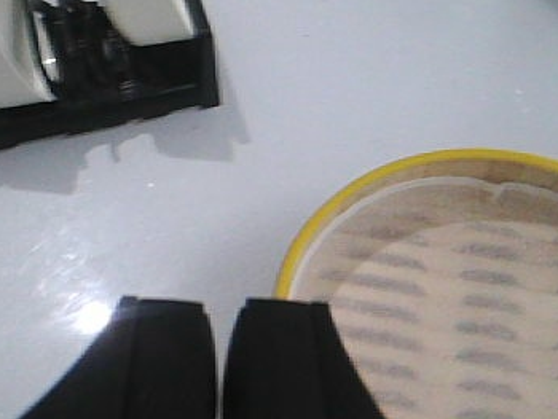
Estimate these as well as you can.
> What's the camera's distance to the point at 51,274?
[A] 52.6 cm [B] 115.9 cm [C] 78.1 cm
[A] 52.6 cm
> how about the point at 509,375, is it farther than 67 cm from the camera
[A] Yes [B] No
[B] No
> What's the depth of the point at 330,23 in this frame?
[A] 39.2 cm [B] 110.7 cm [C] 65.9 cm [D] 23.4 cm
[C] 65.9 cm
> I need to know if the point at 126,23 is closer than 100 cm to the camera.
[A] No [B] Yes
[B] Yes
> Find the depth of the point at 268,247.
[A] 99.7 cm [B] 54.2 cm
[B] 54.2 cm
